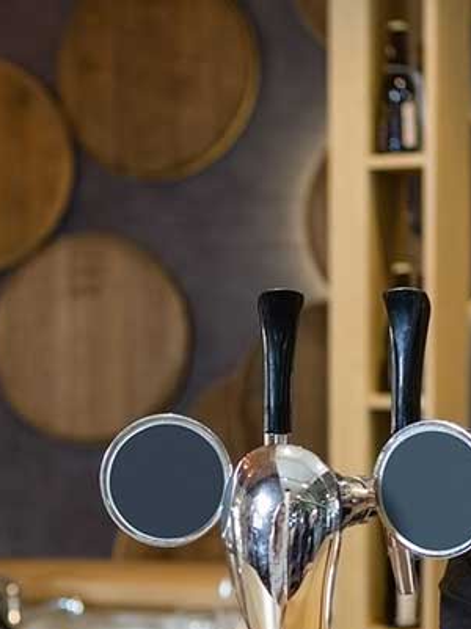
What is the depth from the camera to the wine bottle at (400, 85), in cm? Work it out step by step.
Opposite edges: (399, 18), (399, 152)
Real size across the view ~ 30.3 cm
Size in the image = 152 - 18 = 134 px
Focal length ~ 1710 px
Depth = focal length * real size / size in the image = 1710 * 30.3 / 134 = 386.7 cm
